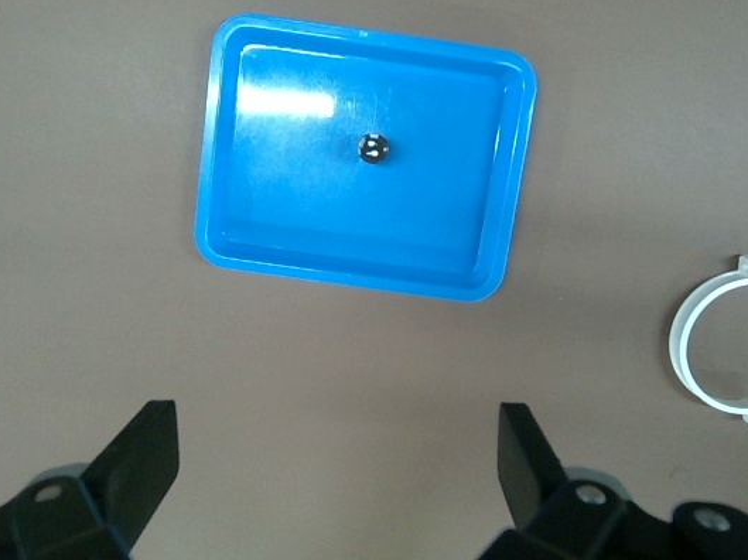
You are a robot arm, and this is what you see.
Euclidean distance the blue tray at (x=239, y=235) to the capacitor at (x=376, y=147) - 18.6 centimeters
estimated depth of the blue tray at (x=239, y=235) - 60.9 centimeters
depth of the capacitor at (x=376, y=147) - 54.8 centimeters
